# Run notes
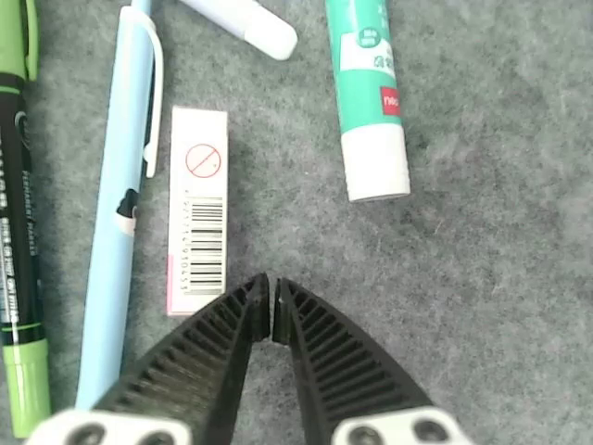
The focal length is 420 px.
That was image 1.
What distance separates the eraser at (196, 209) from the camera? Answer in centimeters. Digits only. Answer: 11.7
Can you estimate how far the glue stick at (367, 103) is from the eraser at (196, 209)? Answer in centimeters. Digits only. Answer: 6.0
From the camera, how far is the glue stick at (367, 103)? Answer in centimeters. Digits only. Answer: 12.8
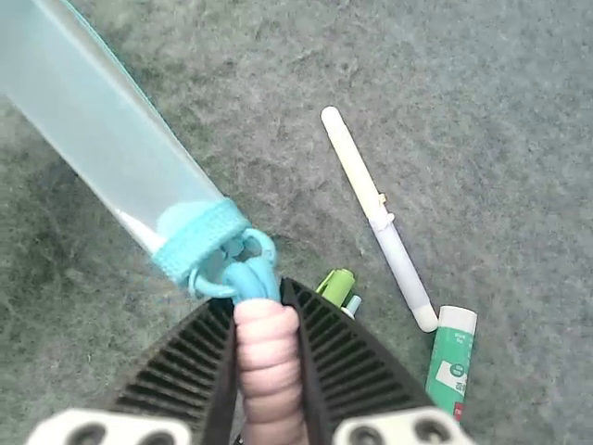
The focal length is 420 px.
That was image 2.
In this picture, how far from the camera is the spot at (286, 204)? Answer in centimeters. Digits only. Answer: 24.3
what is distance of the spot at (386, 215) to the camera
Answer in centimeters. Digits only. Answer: 24.5
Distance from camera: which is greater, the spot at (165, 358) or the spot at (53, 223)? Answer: spot at (53, 223)
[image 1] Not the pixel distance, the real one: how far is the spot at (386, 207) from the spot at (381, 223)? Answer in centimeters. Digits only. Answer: 0.6
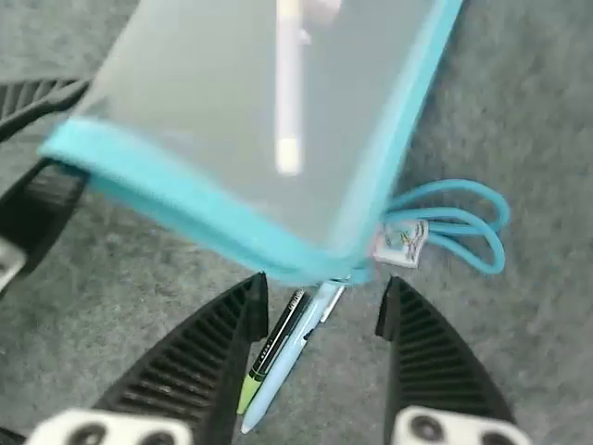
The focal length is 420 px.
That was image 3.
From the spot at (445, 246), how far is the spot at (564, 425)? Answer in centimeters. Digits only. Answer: 15.3
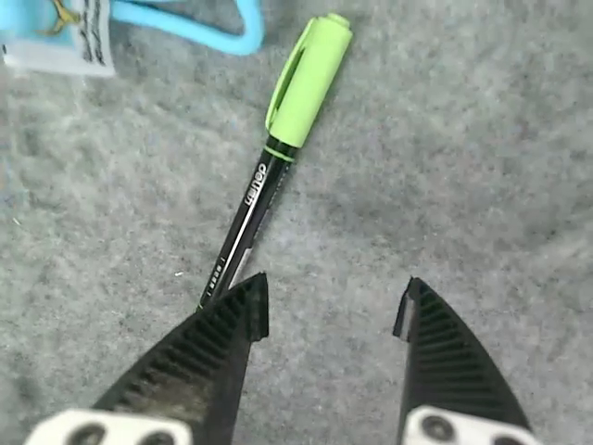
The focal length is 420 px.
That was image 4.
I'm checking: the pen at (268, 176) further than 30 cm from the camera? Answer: No.
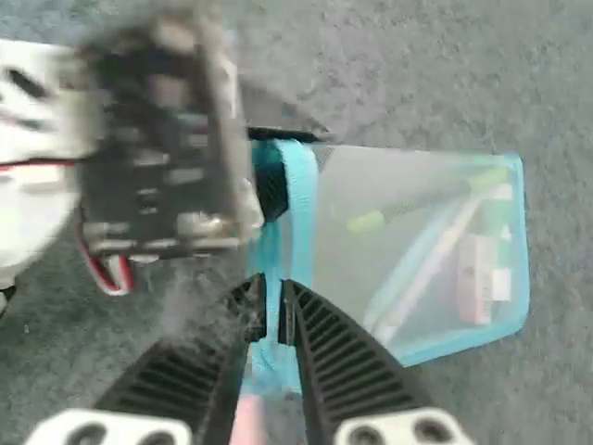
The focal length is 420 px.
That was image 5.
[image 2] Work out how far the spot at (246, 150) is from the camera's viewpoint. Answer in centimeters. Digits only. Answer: 24.8
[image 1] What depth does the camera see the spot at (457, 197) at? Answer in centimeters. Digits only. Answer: 14.9
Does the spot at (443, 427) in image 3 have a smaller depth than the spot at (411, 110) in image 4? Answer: Yes.
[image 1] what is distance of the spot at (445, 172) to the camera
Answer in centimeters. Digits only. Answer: 14.9
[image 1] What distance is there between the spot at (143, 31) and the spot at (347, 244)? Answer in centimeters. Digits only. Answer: 9.1
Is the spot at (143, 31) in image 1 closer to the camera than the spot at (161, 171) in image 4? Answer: Yes.
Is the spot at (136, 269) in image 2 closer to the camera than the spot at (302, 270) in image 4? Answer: No.
